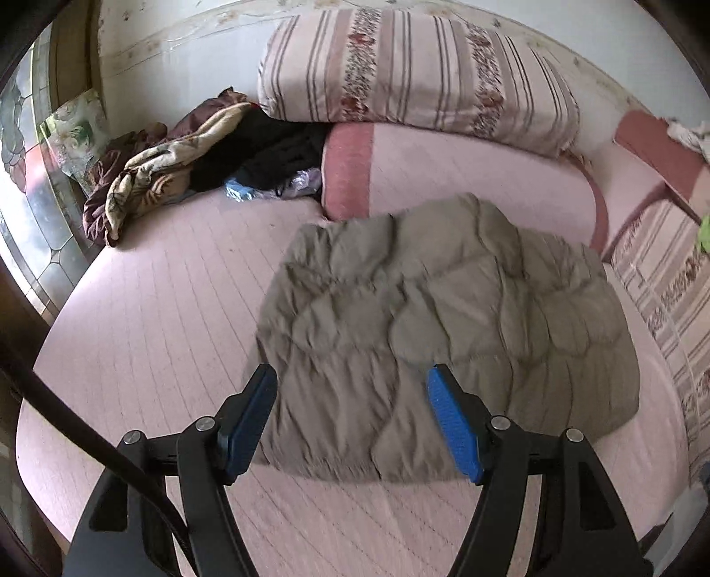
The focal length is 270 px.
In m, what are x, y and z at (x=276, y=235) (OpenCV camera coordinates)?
(-0.147, -0.117, 0.491)

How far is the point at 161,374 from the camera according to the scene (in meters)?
0.286

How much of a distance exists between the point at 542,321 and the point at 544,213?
0.438m

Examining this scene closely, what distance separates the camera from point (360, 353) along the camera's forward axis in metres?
0.218

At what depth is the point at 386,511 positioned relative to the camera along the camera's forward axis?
212 mm

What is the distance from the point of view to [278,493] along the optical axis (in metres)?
0.217

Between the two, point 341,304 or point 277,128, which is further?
point 277,128

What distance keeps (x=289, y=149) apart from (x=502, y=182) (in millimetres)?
496

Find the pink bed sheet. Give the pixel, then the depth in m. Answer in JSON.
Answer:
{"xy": [156, 311], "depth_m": 0.353}

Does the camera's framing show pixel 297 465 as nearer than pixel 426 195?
Yes

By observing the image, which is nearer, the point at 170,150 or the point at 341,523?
the point at 341,523

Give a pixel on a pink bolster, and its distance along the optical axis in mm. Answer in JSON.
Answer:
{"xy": [443, 168], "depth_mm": 502}

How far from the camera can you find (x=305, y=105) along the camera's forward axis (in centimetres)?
48.0

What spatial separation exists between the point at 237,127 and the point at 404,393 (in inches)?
27.15

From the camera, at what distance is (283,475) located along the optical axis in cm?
23.2

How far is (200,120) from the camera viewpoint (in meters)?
0.529

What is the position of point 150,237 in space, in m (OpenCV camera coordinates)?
(-0.445, -0.131, 0.466)

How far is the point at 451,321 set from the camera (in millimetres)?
216

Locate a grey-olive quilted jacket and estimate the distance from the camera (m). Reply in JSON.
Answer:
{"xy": [443, 328], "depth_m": 0.215}

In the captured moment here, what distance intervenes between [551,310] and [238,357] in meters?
0.393
